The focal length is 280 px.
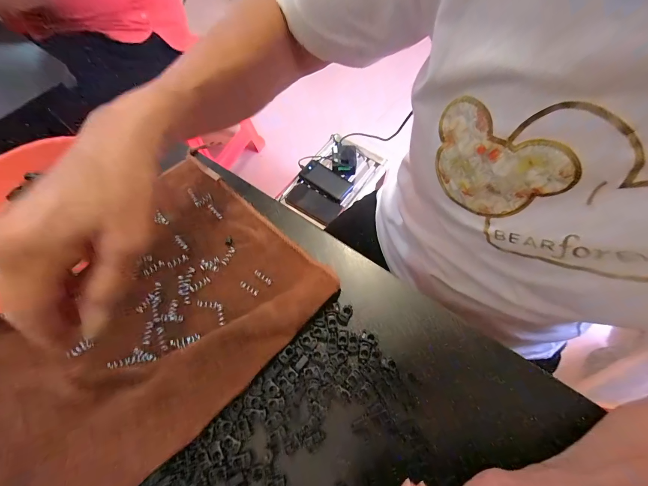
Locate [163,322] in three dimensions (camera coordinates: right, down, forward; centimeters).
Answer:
(-14.1, 7.0, 24.9)

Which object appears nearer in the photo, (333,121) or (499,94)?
(499,94)

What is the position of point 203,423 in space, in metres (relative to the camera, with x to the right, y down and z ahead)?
(-0.088, 0.132, 0.208)

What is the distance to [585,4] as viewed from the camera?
0.486 ft

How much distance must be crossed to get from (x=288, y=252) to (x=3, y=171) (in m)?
0.329

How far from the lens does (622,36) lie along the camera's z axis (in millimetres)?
146

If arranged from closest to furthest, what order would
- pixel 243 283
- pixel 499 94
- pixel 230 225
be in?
pixel 499 94 → pixel 243 283 → pixel 230 225

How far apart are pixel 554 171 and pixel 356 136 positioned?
0.769 meters

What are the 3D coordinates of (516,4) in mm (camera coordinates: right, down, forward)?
(110, -136, 161)

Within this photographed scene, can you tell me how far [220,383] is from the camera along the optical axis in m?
0.220

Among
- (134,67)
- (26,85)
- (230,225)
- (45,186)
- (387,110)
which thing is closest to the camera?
(45,186)

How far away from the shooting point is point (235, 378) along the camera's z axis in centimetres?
22.2

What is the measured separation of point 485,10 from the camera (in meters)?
0.170

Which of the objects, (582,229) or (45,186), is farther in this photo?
(582,229)

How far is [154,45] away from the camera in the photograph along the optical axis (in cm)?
71.9

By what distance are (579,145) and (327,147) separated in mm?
806

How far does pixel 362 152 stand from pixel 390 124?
183mm

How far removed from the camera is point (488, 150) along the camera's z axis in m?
0.205

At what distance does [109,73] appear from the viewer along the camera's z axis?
71.4 centimetres

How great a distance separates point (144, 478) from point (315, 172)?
2.445 ft

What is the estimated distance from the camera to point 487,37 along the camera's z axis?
6.89 inches

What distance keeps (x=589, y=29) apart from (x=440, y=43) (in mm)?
78
